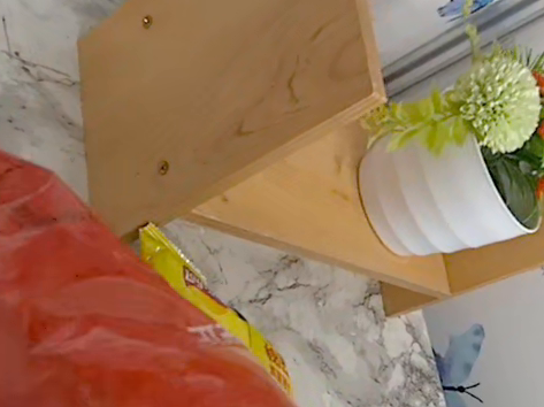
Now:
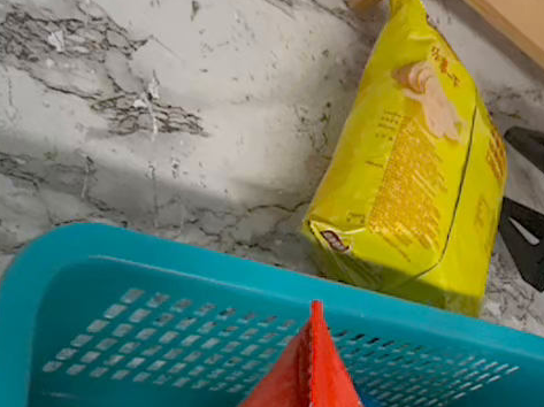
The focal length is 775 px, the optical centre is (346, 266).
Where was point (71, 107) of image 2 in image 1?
out of view
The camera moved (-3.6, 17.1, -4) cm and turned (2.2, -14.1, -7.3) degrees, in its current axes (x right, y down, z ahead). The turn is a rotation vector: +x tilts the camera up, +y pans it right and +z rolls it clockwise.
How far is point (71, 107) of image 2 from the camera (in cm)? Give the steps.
Same point in image 1: out of view, so can't triangulate
Estimated depth ~ 38.1 cm
